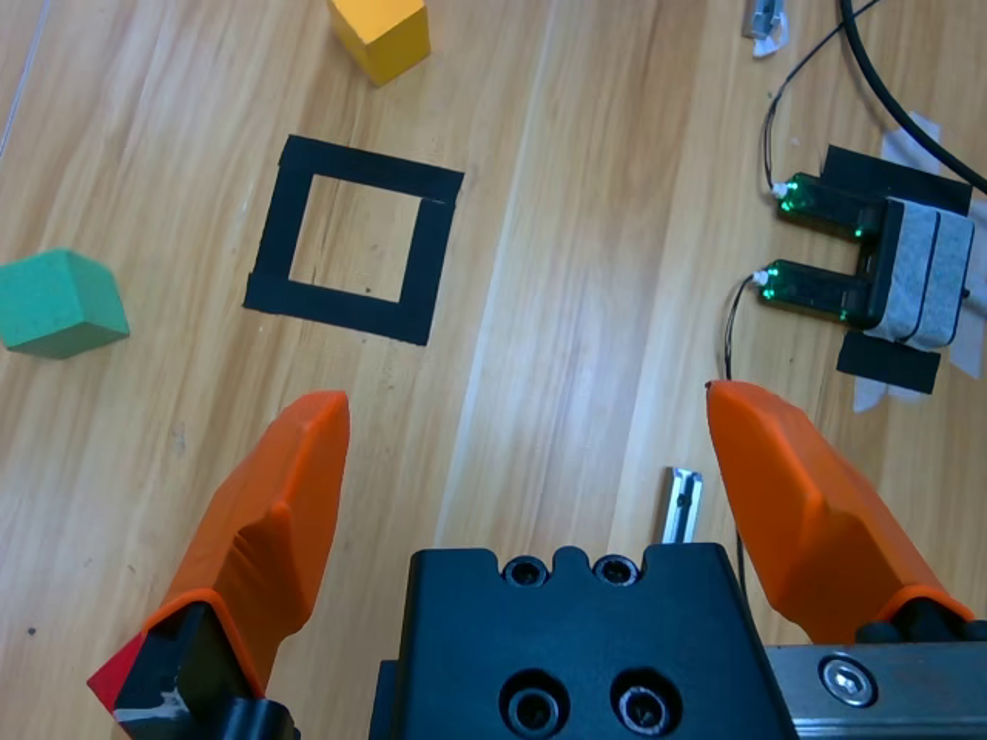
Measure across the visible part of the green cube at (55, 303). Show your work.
Real size ≈ 5.4 cm
Endpoints: (41, 254), (71, 354)
Size in pixels = √((71 − 41)² + (354 − 254)²) = 104 px
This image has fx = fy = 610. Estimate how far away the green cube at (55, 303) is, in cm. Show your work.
Distance = focal length × real size / size in pixels = 610 × 5.4 / 104 = 31.7 cm
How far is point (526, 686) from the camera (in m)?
0.067
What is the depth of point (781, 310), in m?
0.340
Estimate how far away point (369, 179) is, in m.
0.341
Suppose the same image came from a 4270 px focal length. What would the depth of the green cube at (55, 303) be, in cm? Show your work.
Distance = focal length × real size / size in pixels = 4270 × 5.4 / 104 = 221.7 cm
